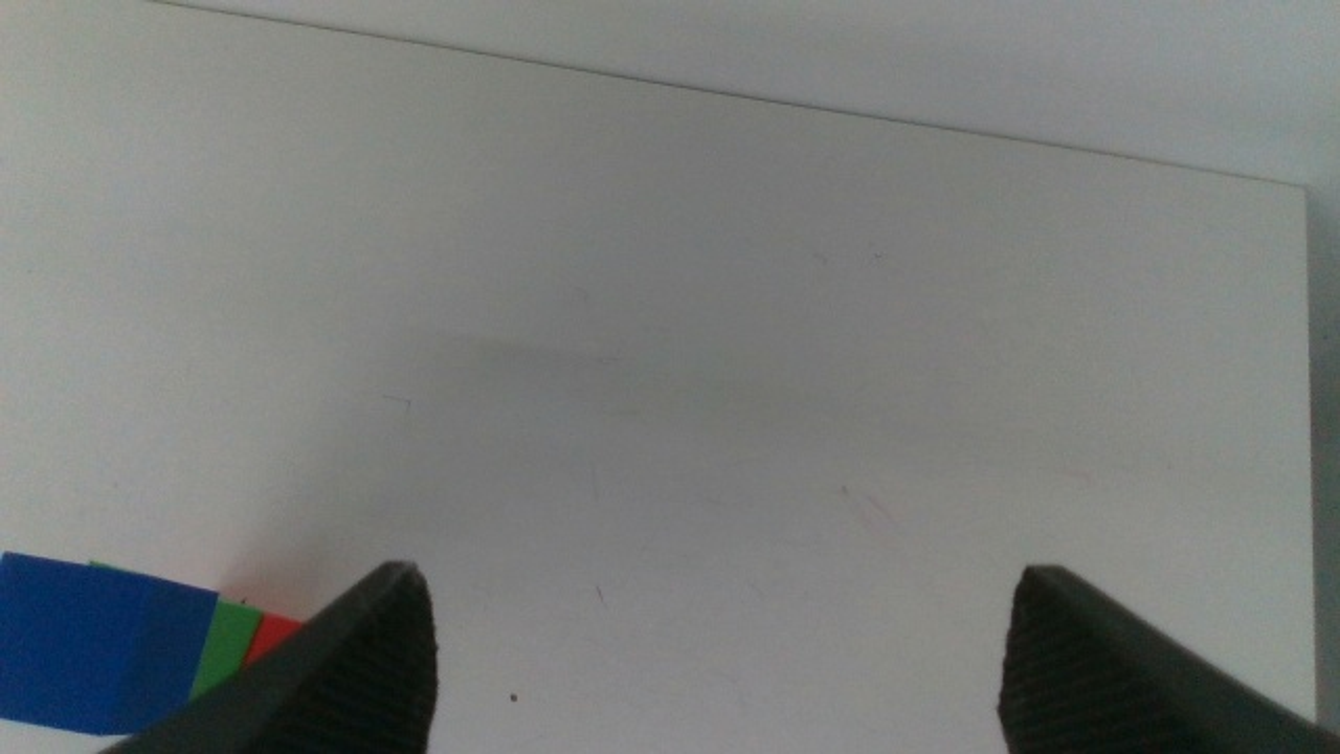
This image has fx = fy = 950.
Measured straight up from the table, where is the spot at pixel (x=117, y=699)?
Its height is 12.6 cm.
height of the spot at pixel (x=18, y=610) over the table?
It's 13.2 cm up.
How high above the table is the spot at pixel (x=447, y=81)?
It's 0.0 cm up.
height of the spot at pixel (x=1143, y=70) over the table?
It's 6.1 cm up.
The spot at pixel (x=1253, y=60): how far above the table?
It's 8.0 cm up.
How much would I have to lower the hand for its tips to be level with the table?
The tips are 34.4 cm up.
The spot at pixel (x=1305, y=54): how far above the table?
Its height is 9.0 cm.
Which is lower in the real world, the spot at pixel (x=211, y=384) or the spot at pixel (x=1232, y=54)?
The spot at pixel (x=211, y=384) is lower.
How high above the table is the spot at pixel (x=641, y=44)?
Its height is 2.1 cm.
